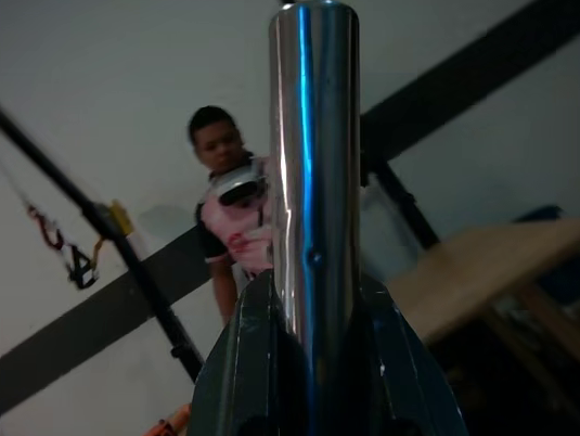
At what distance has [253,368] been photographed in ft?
0.216

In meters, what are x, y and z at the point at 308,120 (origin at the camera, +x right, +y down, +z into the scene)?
(0.003, -0.018, 0.081)

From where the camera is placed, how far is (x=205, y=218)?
1.272m

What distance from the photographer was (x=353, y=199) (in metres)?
0.083

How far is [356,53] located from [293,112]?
21 millimetres

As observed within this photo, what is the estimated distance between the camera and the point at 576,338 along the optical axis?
74.7cm

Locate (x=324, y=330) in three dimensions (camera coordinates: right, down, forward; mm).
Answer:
(6, 20, 77)

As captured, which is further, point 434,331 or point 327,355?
point 434,331

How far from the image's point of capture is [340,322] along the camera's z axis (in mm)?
78

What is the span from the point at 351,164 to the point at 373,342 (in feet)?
0.108

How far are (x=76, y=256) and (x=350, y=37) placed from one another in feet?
4.096

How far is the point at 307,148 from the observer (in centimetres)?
8.0

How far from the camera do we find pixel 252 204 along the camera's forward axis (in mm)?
1218

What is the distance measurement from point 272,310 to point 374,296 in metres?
0.021

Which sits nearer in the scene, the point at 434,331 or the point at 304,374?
the point at 304,374

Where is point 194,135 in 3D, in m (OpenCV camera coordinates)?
(-0.285, -0.247, 1.273)

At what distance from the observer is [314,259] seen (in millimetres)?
81

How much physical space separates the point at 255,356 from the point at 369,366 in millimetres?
20

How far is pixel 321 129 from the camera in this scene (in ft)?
0.267
